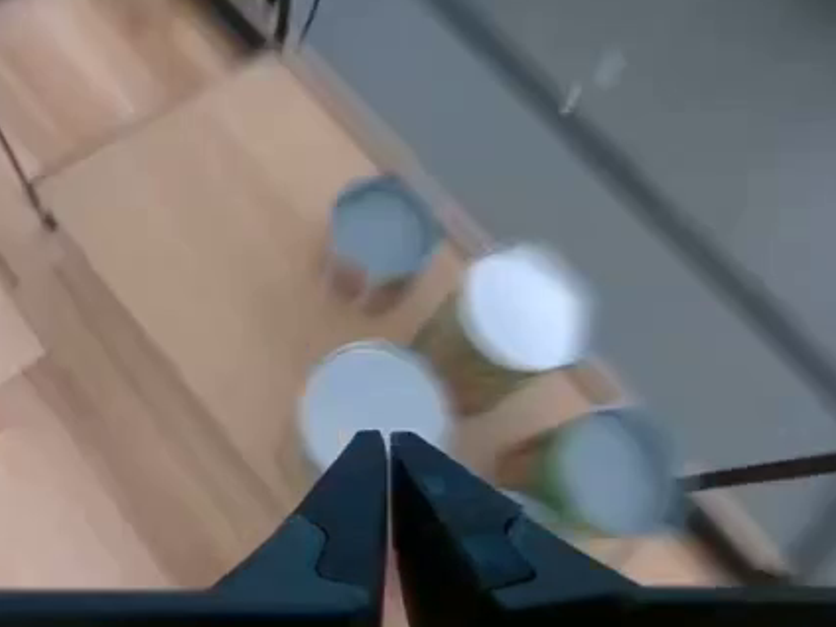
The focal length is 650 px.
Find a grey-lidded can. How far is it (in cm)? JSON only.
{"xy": [383, 229], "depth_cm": 36.4}
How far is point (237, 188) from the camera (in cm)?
42.2
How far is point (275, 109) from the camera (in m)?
0.446
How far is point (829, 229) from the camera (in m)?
1.676
